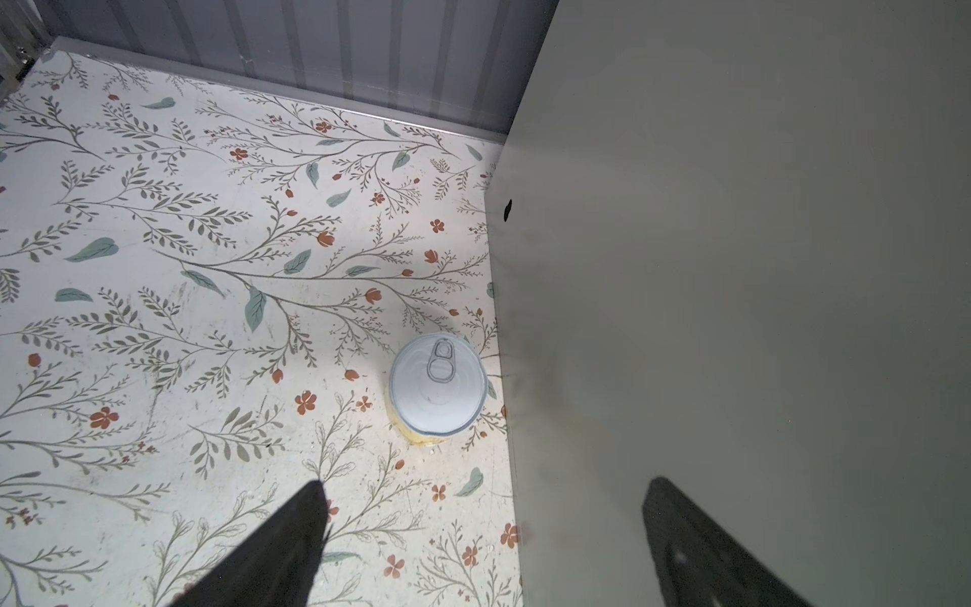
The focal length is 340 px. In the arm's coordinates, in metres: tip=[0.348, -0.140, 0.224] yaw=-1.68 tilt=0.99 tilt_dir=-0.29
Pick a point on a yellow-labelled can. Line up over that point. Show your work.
Yellow-labelled can: pixel (436, 388)
Going straight down, the gripper lands at: (412, 503)
Error right in the picture ≈ 0.005 m
Error up in the picture ≈ 0.070 m
Picture right, in the arm's axes = (cos(yaw), sin(yaw)) = (cos(-1.68), sin(-1.68)) = (-0.109, -0.994)
Picture up, in the arm's axes = (-sin(yaw), cos(yaw)) = (0.994, -0.109)
Move = error right · picture right + error up · picture up = 0.005 · (-0.109, -0.994) + 0.070 · (0.994, -0.109) = (0.069, -0.013) m
Goal = tip + move = (0.348, -0.140) + (0.069, -0.013) = (0.417, -0.153) m
Length of the move = √(0.069² + (-0.013)²) = 0.070 m
Lined up to begin with (within 0.02 m)? 0.070 ≥ 0.02, so no
